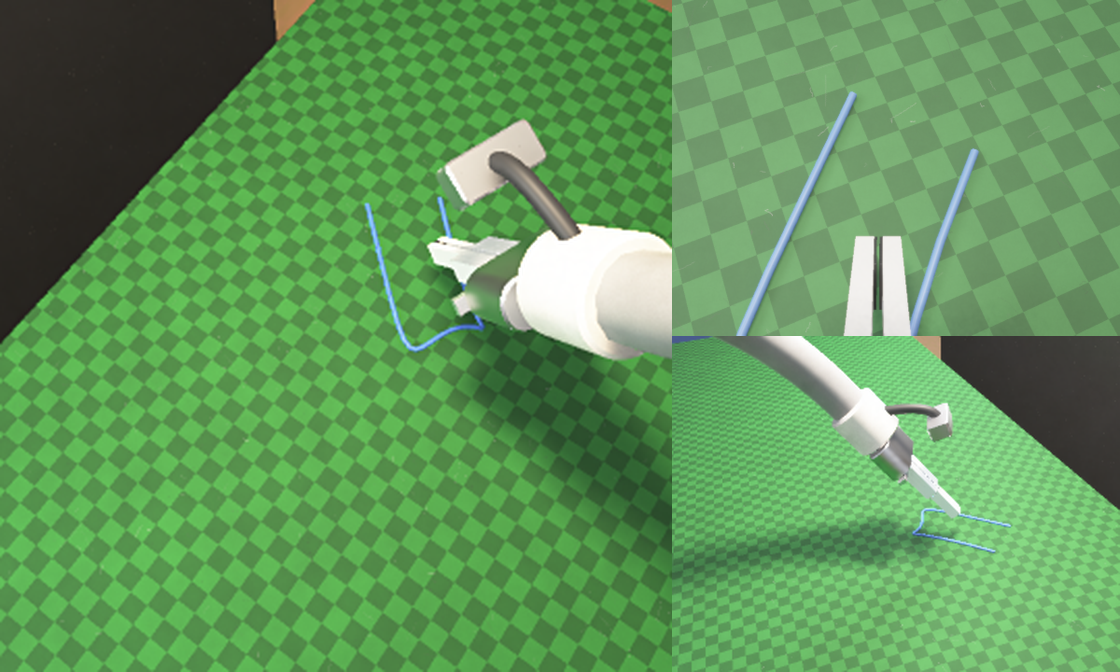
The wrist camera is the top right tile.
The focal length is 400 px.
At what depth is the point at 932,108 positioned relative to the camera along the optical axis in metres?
0.21

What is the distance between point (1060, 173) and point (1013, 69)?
62mm

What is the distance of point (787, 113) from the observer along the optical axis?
20.5 cm

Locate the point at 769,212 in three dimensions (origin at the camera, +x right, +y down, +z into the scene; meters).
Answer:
(-0.060, 0.021, 0.187)

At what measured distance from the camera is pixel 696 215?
0.607 ft

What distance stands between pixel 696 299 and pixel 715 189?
50mm

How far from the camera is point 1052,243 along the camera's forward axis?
7.44 inches

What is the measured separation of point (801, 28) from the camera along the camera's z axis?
22.3cm

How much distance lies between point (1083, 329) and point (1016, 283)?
33 millimetres

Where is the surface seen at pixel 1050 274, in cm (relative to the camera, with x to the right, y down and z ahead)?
(7.0, 4.9, 18.4)

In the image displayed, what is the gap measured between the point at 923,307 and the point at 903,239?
31mm

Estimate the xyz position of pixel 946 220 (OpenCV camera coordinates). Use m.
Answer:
(0.023, 0.024, 0.186)

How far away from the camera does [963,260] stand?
18.4cm

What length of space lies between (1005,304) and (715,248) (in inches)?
5.23

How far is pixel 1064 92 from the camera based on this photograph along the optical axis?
0.22 m

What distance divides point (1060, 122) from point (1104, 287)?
3.24 inches

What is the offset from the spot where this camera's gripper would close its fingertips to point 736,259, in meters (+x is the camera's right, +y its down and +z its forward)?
(-0.065, 0.009, 0.036)

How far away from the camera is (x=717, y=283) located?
175mm

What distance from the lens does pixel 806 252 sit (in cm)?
18.2
